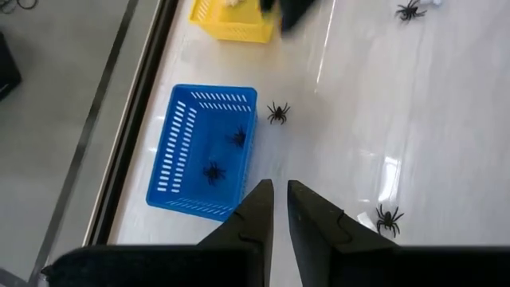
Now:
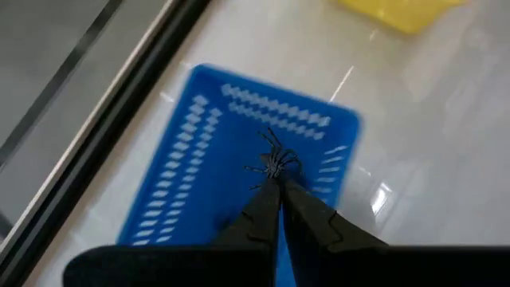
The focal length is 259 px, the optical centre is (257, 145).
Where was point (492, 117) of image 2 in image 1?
[322, 69]
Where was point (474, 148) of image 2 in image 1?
[318, 88]
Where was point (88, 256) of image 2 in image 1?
on the gripper
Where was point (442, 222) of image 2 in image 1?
[314, 131]
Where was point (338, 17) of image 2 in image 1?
[231, 47]
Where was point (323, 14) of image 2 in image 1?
[223, 48]
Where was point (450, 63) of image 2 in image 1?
[294, 49]
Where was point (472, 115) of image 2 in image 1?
[313, 71]
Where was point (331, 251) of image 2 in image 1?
on the gripper
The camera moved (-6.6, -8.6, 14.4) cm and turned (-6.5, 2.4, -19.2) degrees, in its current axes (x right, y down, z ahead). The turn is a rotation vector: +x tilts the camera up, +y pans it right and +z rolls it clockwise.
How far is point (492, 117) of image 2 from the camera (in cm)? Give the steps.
Same point in image 1: (322, 69)
Lens distortion: small
Corrected for the turn = (322, 69) rotated by (6.5, -2.4, 19.2) degrees = (340, 62)
Parallax in x = 340 - 492 = -152 px
Pixels from centre = 340 - 257 = 83 px
Depth = (focal length * move right - pixels from centre * move ahead) / parallax = (259 * (-6.6) - 83 * 14.4) / (-152) = (-1709.4 - 1195.2) / (-152) = -2904.6 / (-152) = 19.1 cm
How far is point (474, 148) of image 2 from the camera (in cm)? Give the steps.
Same point in image 1: (318, 88)
Lens distortion: small
Corrected for the turn = (318, 88) rotated by (6.5, -2.4, 19.2) degrees = (329, 80)
Parallax in x = 329 - 474 = -145 px
Pixels from centre = 329 - 257 = 72 px
Depth = (focal length * move right - pixels from centre * move ahead) / parallax = (259 * (-6.6) - 72 * 14.4) / (-145) = (-1709.4 - 1036.8) / (-145) = -2746.2 / (-145) = 18.9 cm
